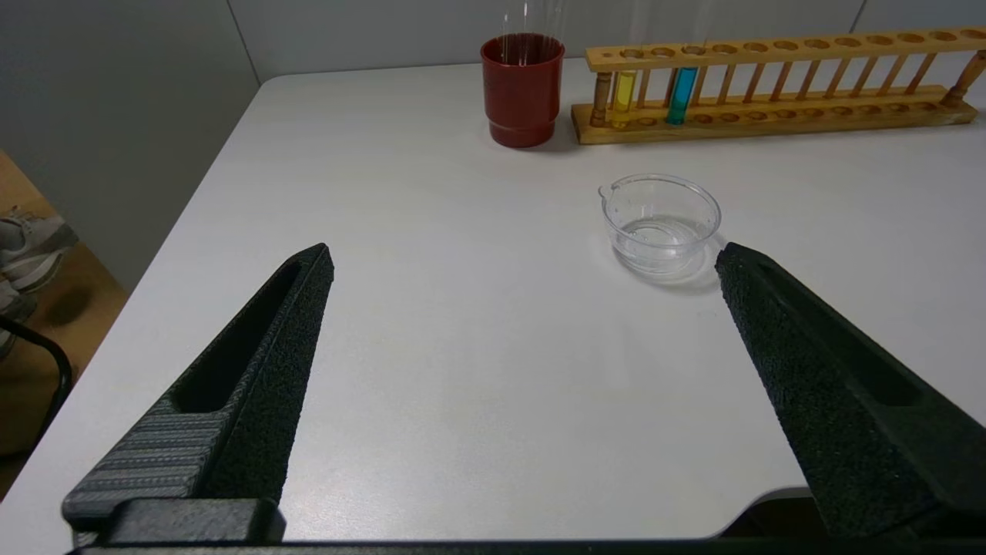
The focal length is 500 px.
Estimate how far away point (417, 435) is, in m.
0.298
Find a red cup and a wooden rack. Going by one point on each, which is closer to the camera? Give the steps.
Red cup: pixel (521, 74), depth ≈ 45.5 cm
Wooden rack: pixel (833, 109), depth ≈ 51.0 cm
Comparison: 45.5 < 51.0
Answer: red cup
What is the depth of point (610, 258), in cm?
39.4
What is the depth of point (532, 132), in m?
0.499
